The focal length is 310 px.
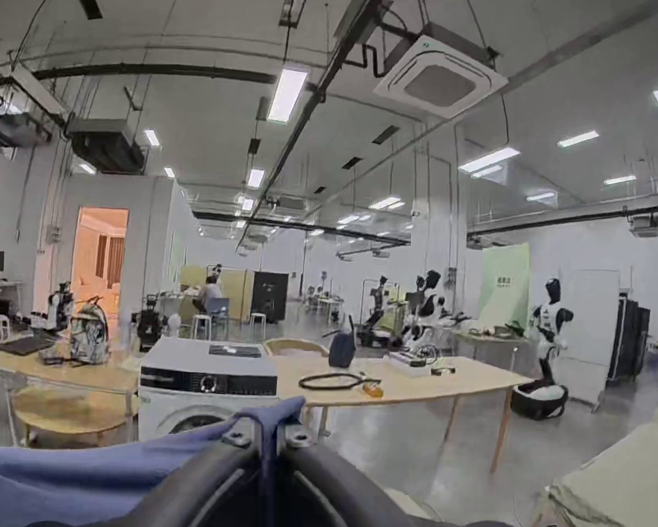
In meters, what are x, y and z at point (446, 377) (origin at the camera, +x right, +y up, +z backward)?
(0.776, -0.704, -1.853)

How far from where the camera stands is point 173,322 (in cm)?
242.6

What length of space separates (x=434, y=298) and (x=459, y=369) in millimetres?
2106

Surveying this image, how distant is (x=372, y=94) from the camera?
602.9cm

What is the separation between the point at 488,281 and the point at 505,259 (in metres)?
0.523

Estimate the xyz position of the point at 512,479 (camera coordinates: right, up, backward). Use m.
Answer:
(1.488, -1.556, -1.760)

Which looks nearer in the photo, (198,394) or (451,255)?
(198,394)

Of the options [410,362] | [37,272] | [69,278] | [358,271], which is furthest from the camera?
[358,271]

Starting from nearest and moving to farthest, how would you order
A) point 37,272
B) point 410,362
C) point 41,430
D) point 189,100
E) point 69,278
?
point 41,430
point 410,362
point 37,272
point 69,278
point 189,100

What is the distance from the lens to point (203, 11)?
3.362 m

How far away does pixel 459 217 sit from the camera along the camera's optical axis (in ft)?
22.383

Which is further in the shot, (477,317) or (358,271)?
(358,271)

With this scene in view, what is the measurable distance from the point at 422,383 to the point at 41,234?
6329 mm

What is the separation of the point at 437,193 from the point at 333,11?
431.0cm

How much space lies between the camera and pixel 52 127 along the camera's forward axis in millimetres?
3935

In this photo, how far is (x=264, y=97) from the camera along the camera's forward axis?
6265mm

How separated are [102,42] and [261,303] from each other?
6.692m

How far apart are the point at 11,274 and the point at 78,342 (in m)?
5.117

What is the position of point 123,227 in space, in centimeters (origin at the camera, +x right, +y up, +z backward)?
(-414.7, 80.2, -539.9)

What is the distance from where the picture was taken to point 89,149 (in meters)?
4.029

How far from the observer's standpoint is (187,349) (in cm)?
142.8

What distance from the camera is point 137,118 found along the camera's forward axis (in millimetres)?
6348

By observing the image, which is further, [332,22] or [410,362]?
[332,22]
